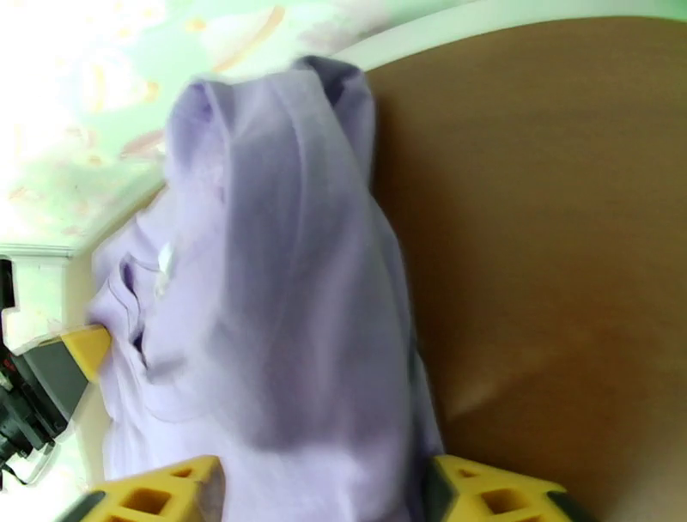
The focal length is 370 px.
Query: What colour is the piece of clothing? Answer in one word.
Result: Purple
Query: What's the left-right separation from the fingertips to the shirt at (283,283)? Measure in cm. Format: JSON Count right as positive.
Result: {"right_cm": -1.4}
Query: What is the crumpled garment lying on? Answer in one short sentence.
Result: The garment is lying on a brown surface with a pale, curved rim.
Query: What's the approach distance from the fingertips to the shirt at (283,283)? Measure in cm. Format: JSON
Result: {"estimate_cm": 1.5}
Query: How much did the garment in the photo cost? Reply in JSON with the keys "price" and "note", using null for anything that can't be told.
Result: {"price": null, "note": "The photo doesn't show what the garment cost."}
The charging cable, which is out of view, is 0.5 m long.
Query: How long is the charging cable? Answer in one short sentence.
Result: The charging cable is 0.5 m long.
